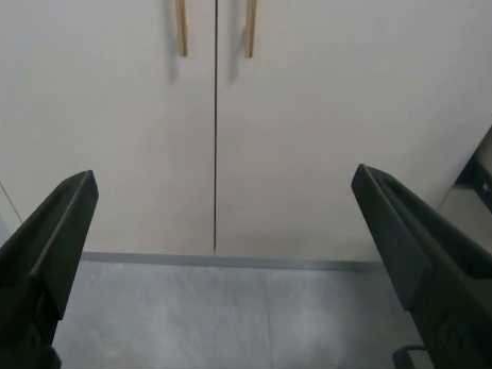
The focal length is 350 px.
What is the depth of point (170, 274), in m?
0.919
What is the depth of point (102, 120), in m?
0.559
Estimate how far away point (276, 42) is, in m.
0.460
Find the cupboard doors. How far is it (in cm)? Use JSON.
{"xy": [341, 117], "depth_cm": 53.4}
